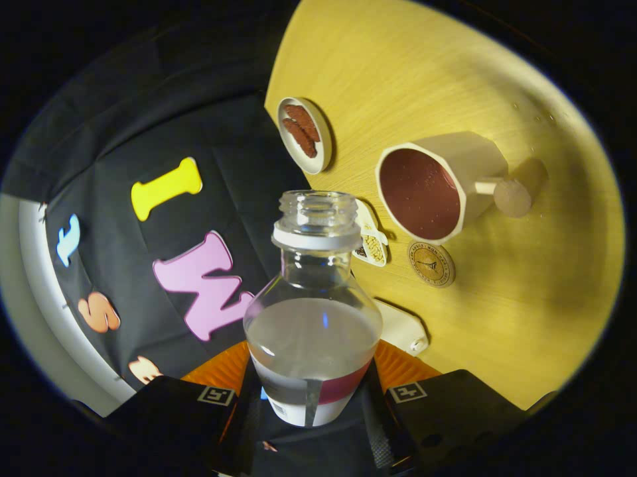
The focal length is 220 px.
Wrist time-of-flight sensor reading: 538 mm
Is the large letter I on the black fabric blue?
No, the large letter I on the black fabric is yellow.

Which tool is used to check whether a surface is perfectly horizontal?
A spirit level

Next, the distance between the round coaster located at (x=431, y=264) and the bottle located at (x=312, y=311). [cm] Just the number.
29.4

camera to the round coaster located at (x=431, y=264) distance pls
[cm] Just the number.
31.2

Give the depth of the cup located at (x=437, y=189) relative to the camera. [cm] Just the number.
19.1

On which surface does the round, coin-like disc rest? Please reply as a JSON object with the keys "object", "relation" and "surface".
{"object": "round disc", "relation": "on", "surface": "wooden table"}

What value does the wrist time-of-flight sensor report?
The wrist time-of-flight sensor reports 538 mm.

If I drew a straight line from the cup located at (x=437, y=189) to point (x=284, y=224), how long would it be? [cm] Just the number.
17.7

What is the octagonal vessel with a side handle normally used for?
Holding or pouring drinks

